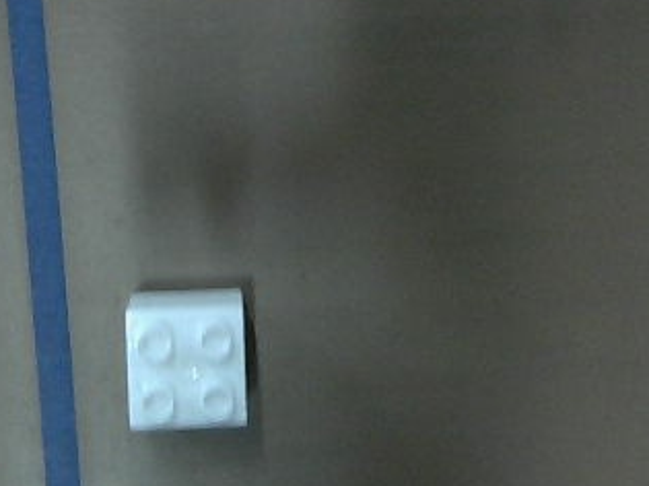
Input: What's the actual width across the block?
A. 14 cm B. 3 cm C. 9 cm D. 5 cm
Output: B
